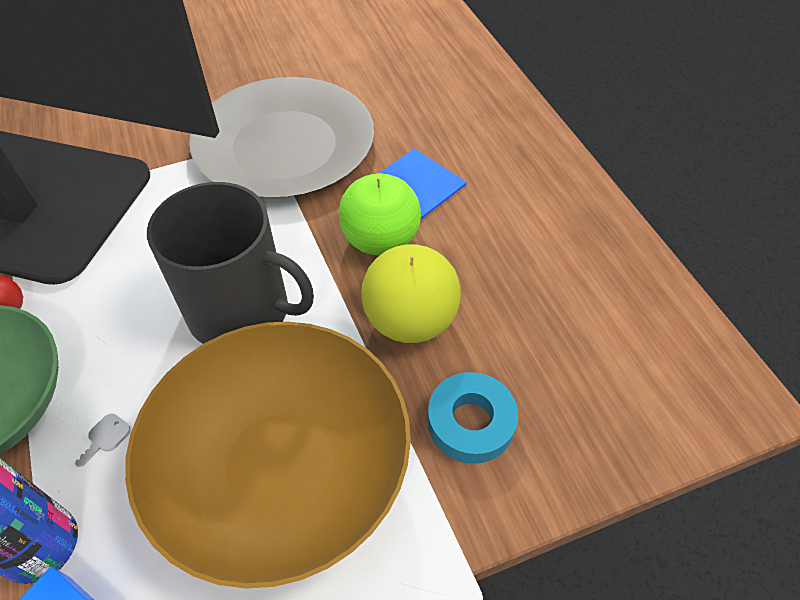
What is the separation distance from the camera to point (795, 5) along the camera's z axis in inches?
87.81

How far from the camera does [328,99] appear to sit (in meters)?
0.733

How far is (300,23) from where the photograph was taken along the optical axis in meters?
0.850

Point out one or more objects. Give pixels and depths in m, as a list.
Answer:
- plate (285, 136): 0.709 m
- key (105, 437): 0.499 m

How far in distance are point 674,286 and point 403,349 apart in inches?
10.20

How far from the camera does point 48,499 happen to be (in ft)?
1.393

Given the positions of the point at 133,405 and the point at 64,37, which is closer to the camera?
the point at 64,37

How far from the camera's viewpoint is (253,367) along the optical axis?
1.692ft

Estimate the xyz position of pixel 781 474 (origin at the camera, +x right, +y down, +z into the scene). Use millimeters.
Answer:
(733, 336, 1236)

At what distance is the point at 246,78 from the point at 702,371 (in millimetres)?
599

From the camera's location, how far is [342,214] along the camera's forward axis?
1.897 feet

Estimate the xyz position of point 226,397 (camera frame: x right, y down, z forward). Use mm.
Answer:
(-137, 77, 508)

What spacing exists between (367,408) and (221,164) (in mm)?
328

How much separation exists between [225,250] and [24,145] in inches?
11.74

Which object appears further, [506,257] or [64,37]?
[506,257]

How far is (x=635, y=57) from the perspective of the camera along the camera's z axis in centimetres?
204.7

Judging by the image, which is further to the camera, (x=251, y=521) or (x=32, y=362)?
(x=32, y=362)

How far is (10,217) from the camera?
620 mm
